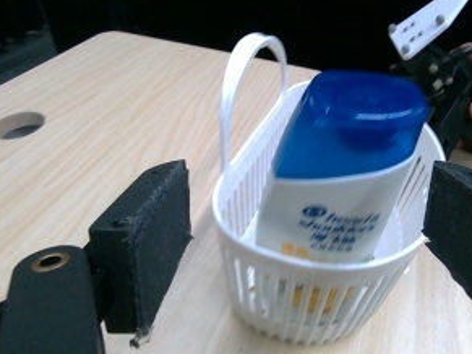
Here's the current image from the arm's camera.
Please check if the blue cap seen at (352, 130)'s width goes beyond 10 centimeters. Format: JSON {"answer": false}
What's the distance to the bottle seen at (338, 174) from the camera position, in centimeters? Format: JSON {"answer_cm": 13.1}
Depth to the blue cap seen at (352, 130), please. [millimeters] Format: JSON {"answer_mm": 119}
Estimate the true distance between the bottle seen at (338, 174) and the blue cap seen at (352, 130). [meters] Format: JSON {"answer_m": 0.019}
